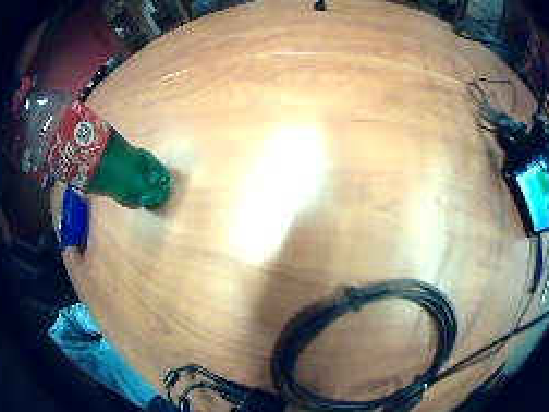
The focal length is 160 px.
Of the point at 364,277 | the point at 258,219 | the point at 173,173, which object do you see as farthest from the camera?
the point at 173,173

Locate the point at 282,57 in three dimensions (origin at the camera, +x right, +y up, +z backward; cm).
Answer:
(0.8, 23.2, -19.4)

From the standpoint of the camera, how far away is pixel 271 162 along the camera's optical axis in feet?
0.51

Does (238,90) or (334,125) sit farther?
(238,90)

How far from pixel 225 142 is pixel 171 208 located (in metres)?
0.10

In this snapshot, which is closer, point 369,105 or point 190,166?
point 369,105

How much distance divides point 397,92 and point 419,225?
6.34 inches

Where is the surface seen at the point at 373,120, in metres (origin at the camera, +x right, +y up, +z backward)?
(0.104, 0.087, -0.138)

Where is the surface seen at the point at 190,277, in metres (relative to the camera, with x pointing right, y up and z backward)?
(-0.083, -0.073, -0.149)

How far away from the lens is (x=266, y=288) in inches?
5.18

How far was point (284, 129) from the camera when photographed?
16.0 cm

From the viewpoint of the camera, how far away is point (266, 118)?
0.554 feet

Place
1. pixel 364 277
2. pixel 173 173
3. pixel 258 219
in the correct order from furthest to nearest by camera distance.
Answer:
pixel 173 173 → pixel 258 219 → pixel 364 277

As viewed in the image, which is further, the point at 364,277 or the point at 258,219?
the point at 258,219

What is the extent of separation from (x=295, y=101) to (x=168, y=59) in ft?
1.61

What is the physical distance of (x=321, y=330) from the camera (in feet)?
0.35

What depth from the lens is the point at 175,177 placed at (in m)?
0.18

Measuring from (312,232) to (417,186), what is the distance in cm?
10.6

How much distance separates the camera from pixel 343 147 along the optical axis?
14.1 centimetres

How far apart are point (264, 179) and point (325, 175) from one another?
2.22 inches

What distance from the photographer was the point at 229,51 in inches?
9.38

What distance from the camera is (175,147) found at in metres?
0.20

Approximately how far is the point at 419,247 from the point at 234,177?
18.3 cm
